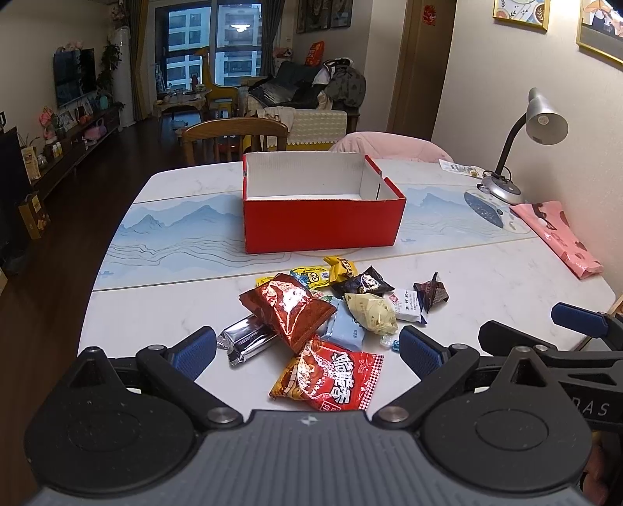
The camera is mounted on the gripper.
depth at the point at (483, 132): 41.1 inches
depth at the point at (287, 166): 24.4 inches
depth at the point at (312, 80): 90.8 inches
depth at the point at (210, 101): 159.6 inches
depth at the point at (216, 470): 1.6 inches
